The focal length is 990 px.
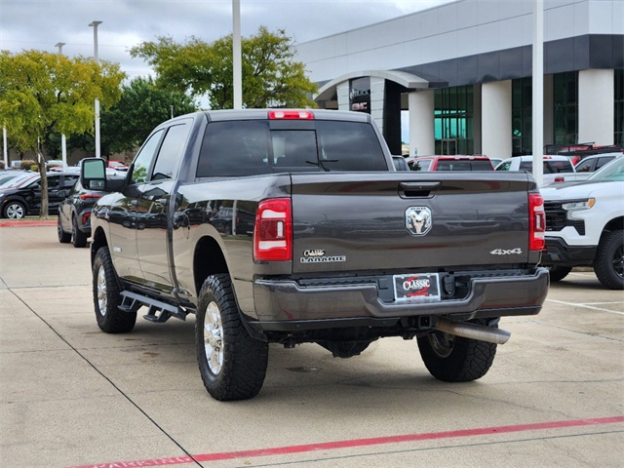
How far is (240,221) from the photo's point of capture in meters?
6.44

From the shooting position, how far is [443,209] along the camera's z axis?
21.1ft

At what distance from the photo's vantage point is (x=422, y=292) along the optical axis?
641cm

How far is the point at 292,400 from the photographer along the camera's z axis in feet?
23.2

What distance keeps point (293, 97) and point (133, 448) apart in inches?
1648

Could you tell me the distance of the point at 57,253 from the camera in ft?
66.0

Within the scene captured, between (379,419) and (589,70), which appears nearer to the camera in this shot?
(379,419)

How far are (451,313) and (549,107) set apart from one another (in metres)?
51.8

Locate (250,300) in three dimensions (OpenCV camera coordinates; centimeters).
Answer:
(-39, 42, 629)

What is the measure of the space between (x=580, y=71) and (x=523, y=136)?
868 cm

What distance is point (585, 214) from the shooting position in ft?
43.2

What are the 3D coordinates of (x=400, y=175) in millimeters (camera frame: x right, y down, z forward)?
(567, -379, 6379)

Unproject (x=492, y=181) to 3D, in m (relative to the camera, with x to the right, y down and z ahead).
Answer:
(1.20, -0.35, 6.59)

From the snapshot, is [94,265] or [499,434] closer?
[499,434]

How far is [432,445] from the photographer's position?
230 inches

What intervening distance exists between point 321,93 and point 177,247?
62.1 metres

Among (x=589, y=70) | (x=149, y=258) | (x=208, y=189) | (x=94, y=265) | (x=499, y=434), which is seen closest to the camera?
(x=499, y=434)

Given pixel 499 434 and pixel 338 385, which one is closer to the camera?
pixel 499 434

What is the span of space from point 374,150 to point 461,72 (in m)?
49.8

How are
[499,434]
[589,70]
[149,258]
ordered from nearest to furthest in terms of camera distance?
[499,434], [149,258], [589,70]

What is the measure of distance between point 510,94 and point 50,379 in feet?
164

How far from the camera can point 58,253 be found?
19.9m

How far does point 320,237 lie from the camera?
613 cm
